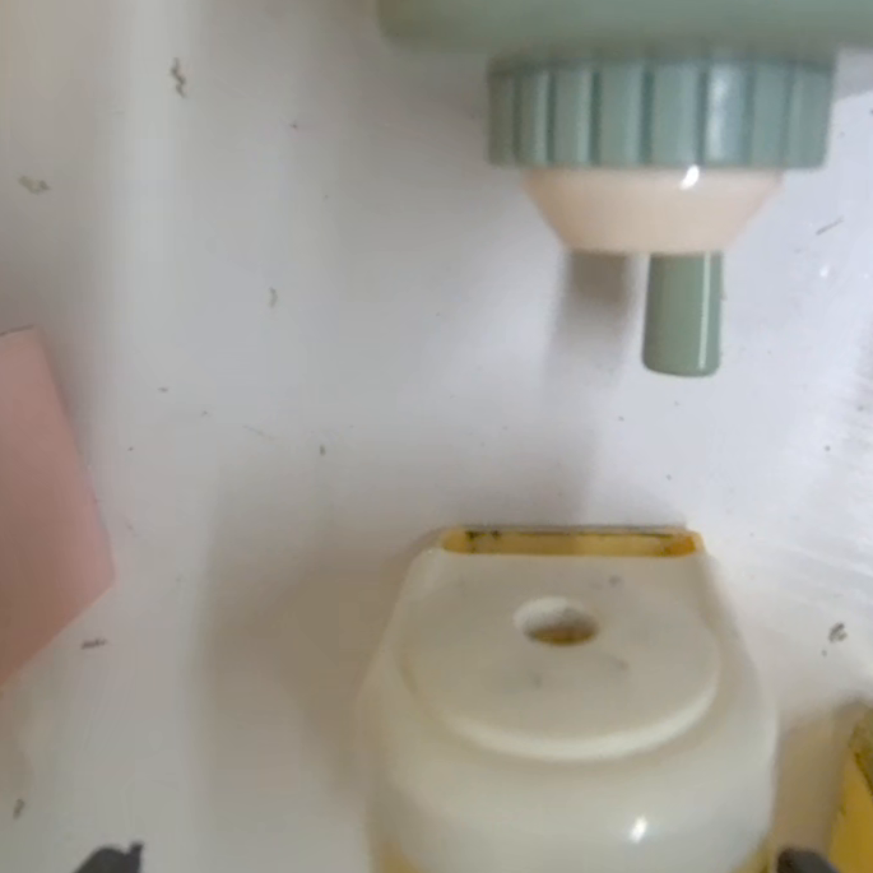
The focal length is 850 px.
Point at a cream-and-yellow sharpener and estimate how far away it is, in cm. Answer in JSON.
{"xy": [567, 724], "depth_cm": 8.3}
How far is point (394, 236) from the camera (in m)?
0.148
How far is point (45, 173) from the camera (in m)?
0.155
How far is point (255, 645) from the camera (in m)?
0.172
